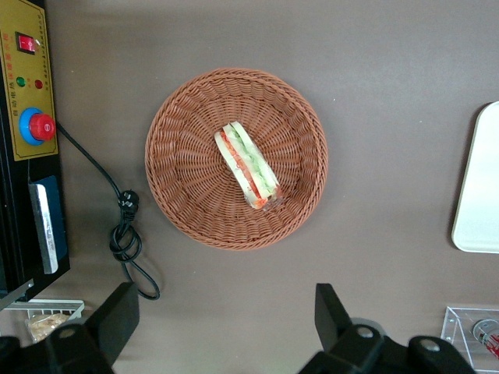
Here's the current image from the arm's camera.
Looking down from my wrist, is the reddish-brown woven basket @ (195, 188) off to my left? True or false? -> true
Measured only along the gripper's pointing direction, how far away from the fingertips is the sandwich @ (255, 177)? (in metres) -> Estimated 0.275 m.
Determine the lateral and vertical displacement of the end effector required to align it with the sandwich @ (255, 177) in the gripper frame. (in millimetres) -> Move the gripper 19 mm to the right and 27 mm up.
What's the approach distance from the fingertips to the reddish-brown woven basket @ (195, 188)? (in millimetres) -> Roughly 381 mm ahead of the tips.
